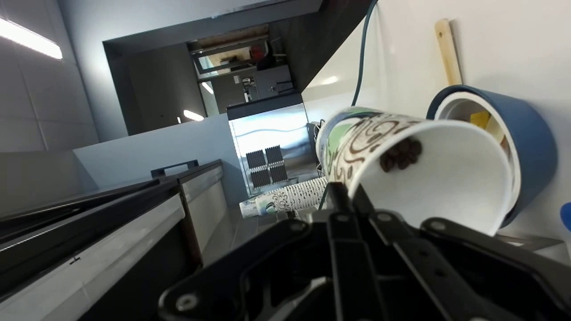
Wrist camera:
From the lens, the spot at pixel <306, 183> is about 4 ft away.
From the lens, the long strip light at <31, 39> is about 10 ft away.
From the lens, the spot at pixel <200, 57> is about 21 ft away.
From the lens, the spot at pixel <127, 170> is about 8 ft away.
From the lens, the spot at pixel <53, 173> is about 7 ft away.
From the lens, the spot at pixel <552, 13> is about 1 ft away.
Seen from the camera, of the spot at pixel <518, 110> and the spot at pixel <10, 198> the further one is the spot at pixel <10, 198>.
